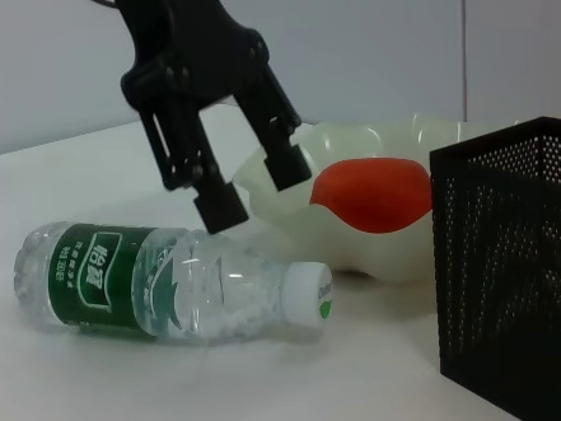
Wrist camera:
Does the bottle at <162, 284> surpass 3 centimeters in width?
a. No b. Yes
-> b. Yes
